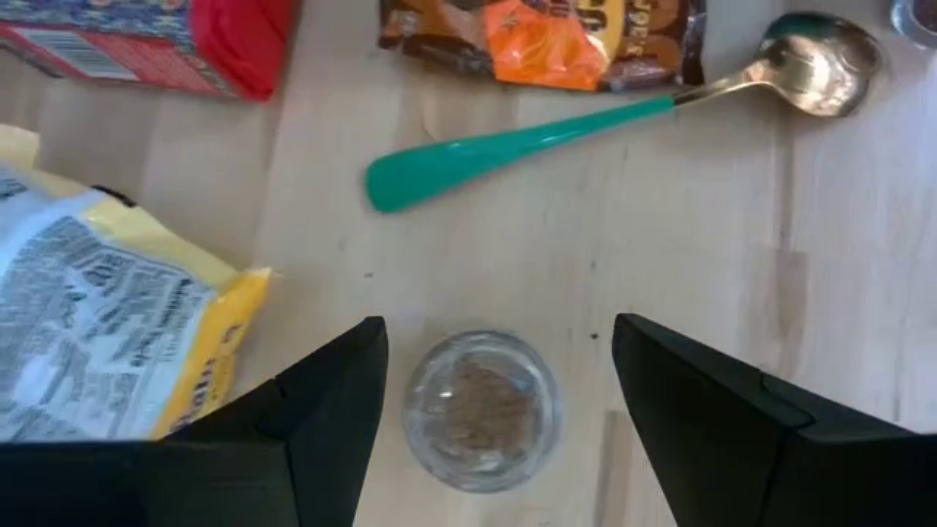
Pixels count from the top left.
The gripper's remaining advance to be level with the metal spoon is 85 millimeters.
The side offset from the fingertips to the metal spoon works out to 113 millimeters to the right.
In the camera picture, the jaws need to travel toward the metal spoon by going up.
